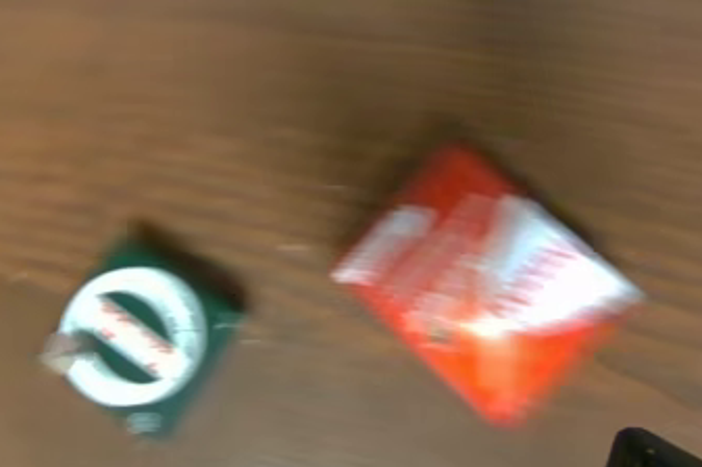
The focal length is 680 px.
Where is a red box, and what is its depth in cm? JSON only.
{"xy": [480, 278], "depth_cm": 25.7}
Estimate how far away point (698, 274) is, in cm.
27.0
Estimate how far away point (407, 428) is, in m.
0.279
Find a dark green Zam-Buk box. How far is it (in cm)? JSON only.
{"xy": [151, 317], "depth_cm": 28.1}
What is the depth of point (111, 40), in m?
0.342
